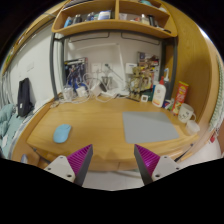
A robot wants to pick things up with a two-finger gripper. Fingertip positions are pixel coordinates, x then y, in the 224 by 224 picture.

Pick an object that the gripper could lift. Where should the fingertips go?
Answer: [[53, 136], [70, 135]]

